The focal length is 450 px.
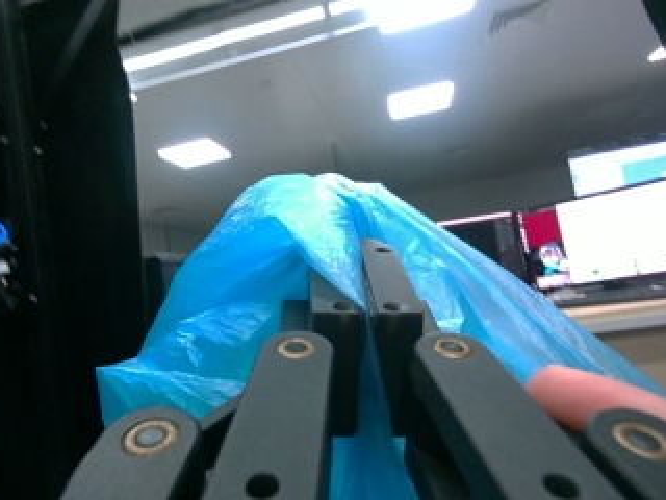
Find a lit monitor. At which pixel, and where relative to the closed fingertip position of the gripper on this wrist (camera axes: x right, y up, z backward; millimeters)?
(635,230), offset (1153, 82, -1665)

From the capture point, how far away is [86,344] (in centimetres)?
134.8

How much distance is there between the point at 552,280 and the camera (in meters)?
1.914

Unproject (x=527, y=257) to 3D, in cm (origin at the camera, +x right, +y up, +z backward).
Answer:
(82.4, -3.1, -196.0)

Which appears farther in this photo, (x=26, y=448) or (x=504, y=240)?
(x=504, y=240)

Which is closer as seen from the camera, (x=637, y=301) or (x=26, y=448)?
(x=26, y=448)

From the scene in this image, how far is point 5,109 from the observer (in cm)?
137.5

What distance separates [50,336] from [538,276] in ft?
6.020

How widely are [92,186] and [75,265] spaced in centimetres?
25.3

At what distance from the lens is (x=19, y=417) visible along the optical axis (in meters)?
1.287

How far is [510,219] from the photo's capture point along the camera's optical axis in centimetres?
200.4

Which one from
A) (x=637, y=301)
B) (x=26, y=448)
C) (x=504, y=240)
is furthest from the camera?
(x=504, y=240)

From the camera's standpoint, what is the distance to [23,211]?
1353mm

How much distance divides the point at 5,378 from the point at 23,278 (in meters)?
0.294

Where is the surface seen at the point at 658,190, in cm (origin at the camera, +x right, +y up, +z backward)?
(121.8, 22.3, -174.6)

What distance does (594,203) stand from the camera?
1.840 m

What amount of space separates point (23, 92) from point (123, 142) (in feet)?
1.247

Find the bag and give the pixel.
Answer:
(236, 303)

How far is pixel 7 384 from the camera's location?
4.154 feet
